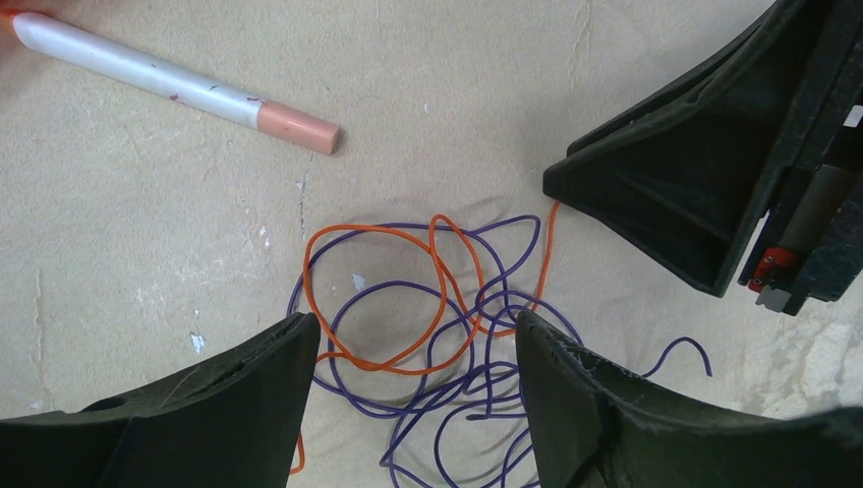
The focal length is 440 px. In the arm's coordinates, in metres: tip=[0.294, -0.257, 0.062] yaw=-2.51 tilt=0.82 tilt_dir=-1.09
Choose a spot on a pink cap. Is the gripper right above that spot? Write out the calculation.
Pink cap: pixel (289, 124)
Where the gripper would land: (402, 302)
Gap right in the image ≈ -0.046 m
Gap up in the image ≈ 0.072 m
Image right, in the arm's axes = (cos(yaw), sin(yaw)) = (cos(-2.51), sin(-2.51)) = (-0.807, -0.590)
Image up, in the arm's axes = (-sin(yaw), cos(yaw)) = (0.590, -0.807)
Move = gap right · image right + gap up · image up = -0.046 · (-0.807, -0.590) + 0.072 · (0.590, -0.807) = (0.080, -0.031) m
Goal = tip + move = (0.294, -0.257) + (0.080, -0.031) = (0.374, -0.288) m
Distance to move = √(0.080² + (-0.031)²) = 0.086 m
Lined up (within 0.02 m)? 0.086 ≥ 0.02, so no
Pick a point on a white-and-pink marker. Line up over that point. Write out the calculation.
White-and-pink marker: pixel (49, 36)
Where the gripper would land: (402, 302)
Gap right in the image ≈ -0.129 m
Gap up in the image ≈ 0.101 m
Image right, in the arm's axes = (cos(yaw), sin(yaw)) = (cos(-2.51), sin(-2.51)) = (-0.807, -0.590)
Image up, in the arm's axes = (-sin(yaw), cos(yaw)) = (0.590, -0.807)
Move = gap right · image right + gap up · image up = -0.129 · (-0.807, -0.590) + 0.101 · (0.590, -0.807) = (0.164, -0.005) m
Goal = tip + move = (0.294, -0.257) + (0.164, -0.005) = (0.458, -0.262) m
Distance to move = √(0.164² + (-0.005)²) = 0.164 m
Lined up before moving (within 0.02 m)? 0.164 ≥ 0.02, so no
